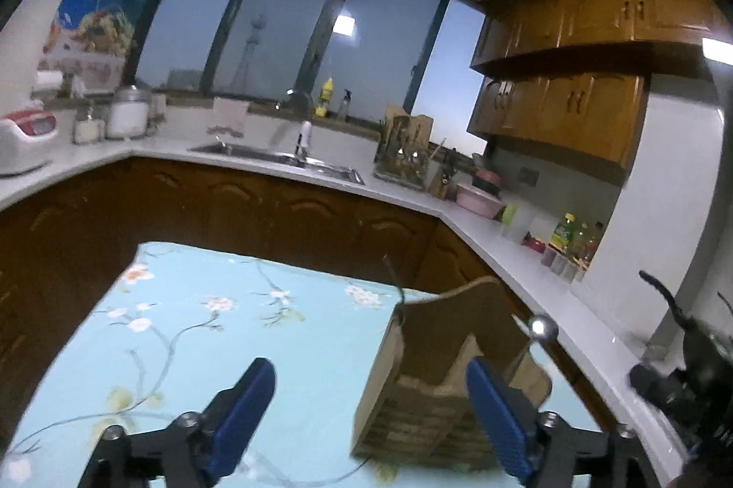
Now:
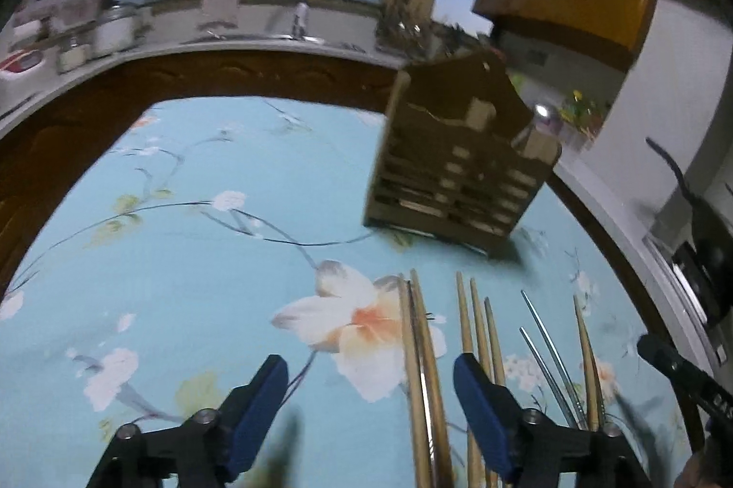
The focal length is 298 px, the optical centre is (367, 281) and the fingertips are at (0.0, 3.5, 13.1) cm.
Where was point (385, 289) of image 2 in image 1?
out of view
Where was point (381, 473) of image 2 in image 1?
out of view
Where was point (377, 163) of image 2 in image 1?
[367, 412]
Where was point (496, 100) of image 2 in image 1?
[492, 333]
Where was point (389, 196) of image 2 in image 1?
[376, 440]
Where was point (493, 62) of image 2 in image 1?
[493, 298]
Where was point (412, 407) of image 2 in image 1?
out of view
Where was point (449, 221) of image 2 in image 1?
[432, 456]
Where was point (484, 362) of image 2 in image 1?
out of view
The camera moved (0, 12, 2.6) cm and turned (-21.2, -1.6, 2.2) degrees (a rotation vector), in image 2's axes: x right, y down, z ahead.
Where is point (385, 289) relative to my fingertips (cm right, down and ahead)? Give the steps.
Match in image 1: out of view, so can't triangulate
Depth ≈ 22.3 cm
Right of the camera = (x − centre x) × depth / focal length = (385 − 367) × 22.3 / 298 = 1.3 cm
Down from the camera = (y − centre y) × depth / focal length = (289 − 281) × 22.3 / 298 = 0.6 cm
From the fingertips = (right, down, depth) − fingertips = (1.3, 0.6, 22.3) − (0.0, 3.5, 13.1) = (1.3, -2.9, 9.2) cm
Is that point where the fingertips would close? no
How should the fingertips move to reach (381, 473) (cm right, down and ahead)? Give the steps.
Match in image 1: out of view, so can't triangulate
Depth ≈ 13.6 cm
Right of the camera ≈ 0.7 cm
Down from the camera ≈ 10.4 cm
From the fingertips = (right, down, depth) − fingertips = (0.7, 10.4, 13.6) − (0.0, 3.5, 13.1) = (0.7, 6.9, 0.5) cm
Is that point where the fingertips would close? no
